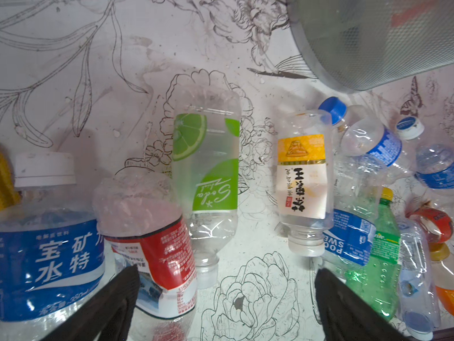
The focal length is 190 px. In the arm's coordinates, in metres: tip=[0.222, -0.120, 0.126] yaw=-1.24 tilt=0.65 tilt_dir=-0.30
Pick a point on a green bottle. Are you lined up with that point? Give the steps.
Green bottle: pixel (372, 281)
Spot straight below the gripper: (194, 240)
Gap right in the picture ≈ 0.233 m
Gap up in the picture ≈ -0.079 m
Picture right, in the arm's axes = (cos(yaw), sin(yaw)) = (cos(-1.24), sin(-1.24)) = (0.325, -0.946)
Picture up, in the arm's axes = (-sin(yaw), cos(yaw)) = (0.946, 0.325)
Move = gap right · picture right + gap up · picture up = 0.233 · (0.325, -0.946) + (-0.079) · (0.946, 0.325) = (0.001, -0.246) m
New position = tip + move = (0.222, -0.120) + (0.001, -0.246) = (0.223, -0.366) m
Distance to move = √(0.001² + (-0.246)²) = 0.246 m
Lined up (within 0.02 m)? 0.246 ≥ 0.02, so no
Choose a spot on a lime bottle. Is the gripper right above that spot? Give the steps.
Lime bottle: pixel (207, 120)
Spot straight below the gripper: (194, 240)
Gap right in the picture ≈ 0.007 m
Gap up in the picture ≈ 0.089 m
Picture right, in the arm's axes = (cos(yaw), sin(yaw)) = (cos(-1.24), sin(-1.24)) = (0.325, -0.946)
Picture up, in the arm's axes = (-sin(yaw), cos(yaw)) = (0.946, 0.325)
Move = gap right · picture right + gap up · picture up = 0.007 · (0.325, -0.946) + 0.089 · (0.946, 0.325) = (0.086, 0.022) m
New position = tip + move = (0.222, -0.120) + (0.086, 0.022) = (0.308, -0.098) m
Distance to move = √(0.086² + 0.022²) = 0.089 m
Lined up (within 0.02 m)? 0.089 ≥ 0.02, so no
